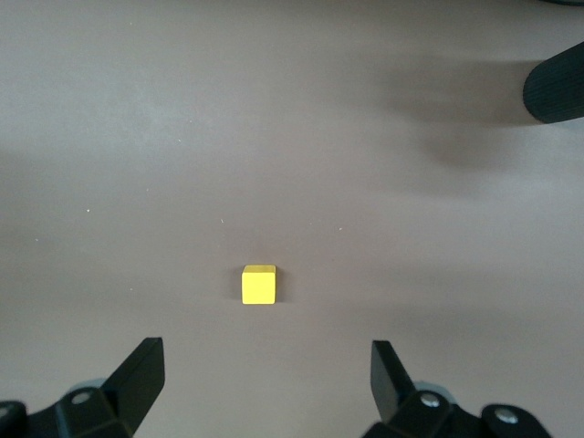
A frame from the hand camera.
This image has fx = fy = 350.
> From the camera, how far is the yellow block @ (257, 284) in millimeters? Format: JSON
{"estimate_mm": 528}
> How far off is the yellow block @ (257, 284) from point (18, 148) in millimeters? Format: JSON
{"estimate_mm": 441}
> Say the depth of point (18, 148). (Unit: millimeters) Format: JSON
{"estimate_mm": 559}
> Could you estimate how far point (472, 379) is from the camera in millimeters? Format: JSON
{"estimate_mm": 597}
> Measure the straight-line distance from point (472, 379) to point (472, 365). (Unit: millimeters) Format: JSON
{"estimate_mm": 25}
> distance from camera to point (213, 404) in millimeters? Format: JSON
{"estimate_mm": 612}
